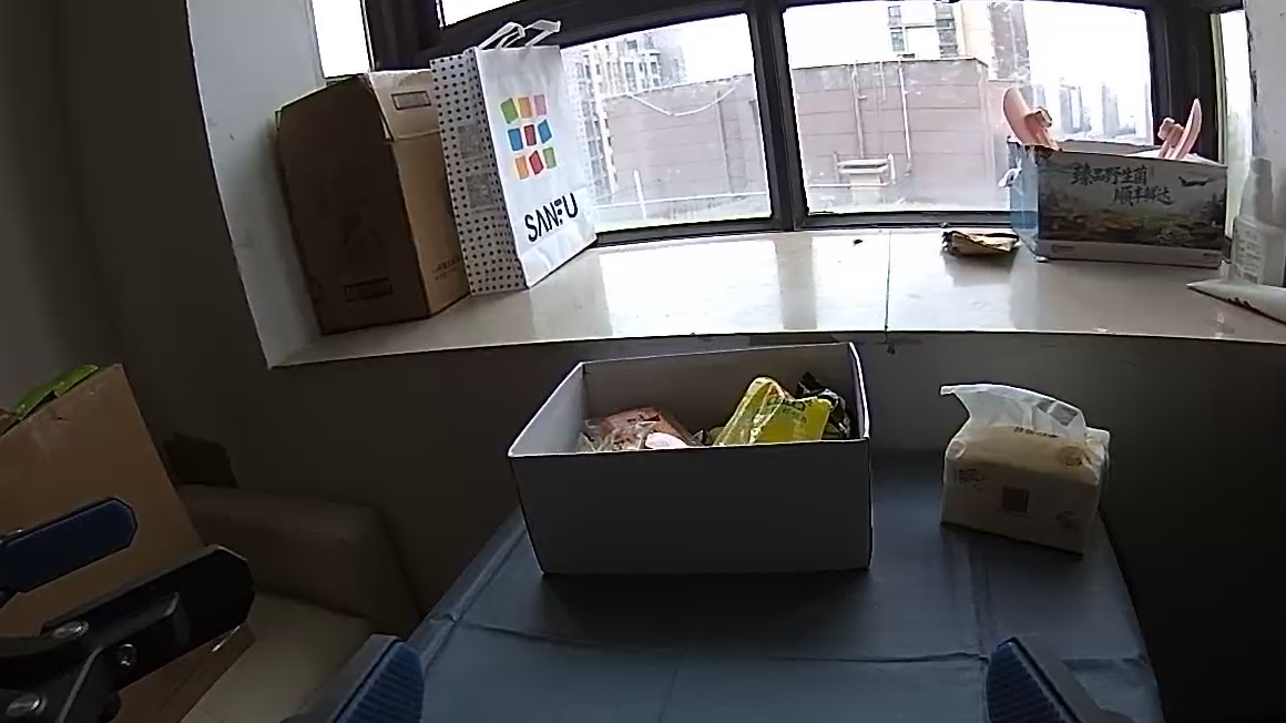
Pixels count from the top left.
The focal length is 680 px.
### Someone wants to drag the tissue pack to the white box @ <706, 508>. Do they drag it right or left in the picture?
Left.

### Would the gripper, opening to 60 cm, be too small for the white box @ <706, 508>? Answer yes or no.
No.

